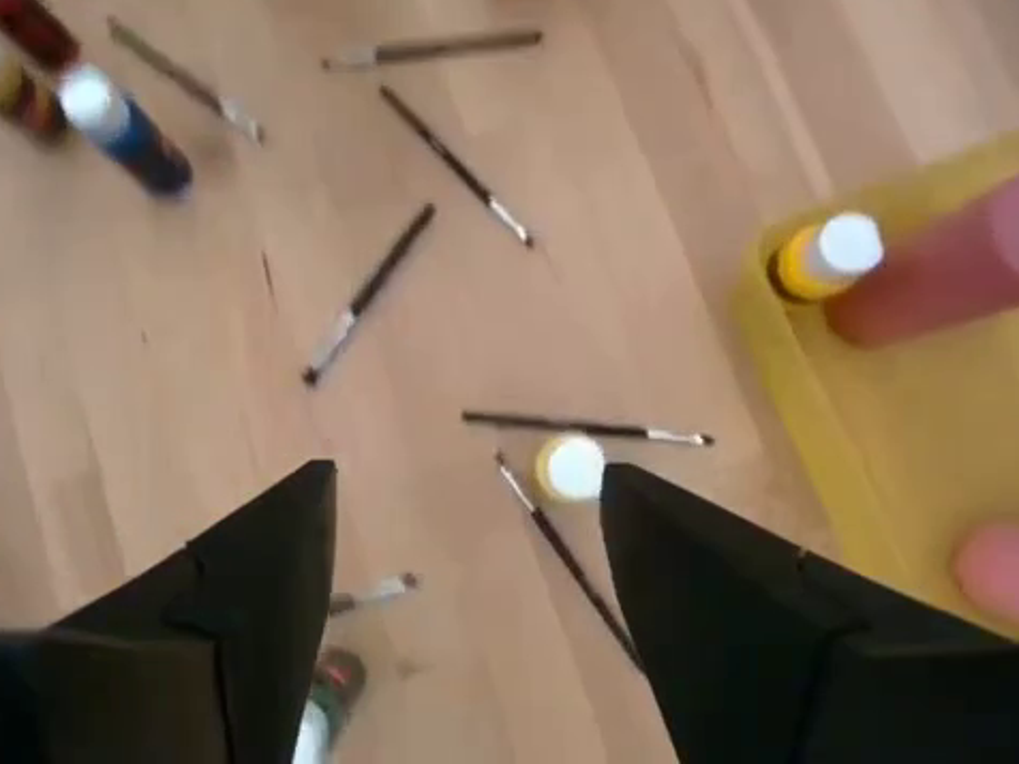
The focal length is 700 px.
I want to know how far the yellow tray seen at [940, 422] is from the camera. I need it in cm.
37.7cm
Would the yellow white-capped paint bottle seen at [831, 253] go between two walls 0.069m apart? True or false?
true
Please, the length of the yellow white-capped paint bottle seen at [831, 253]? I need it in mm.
51mm
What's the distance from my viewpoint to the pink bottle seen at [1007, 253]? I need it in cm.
25.6cm
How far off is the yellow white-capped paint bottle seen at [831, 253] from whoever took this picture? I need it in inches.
11.8in
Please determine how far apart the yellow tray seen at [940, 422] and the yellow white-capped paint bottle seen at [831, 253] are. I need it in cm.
15.5cm
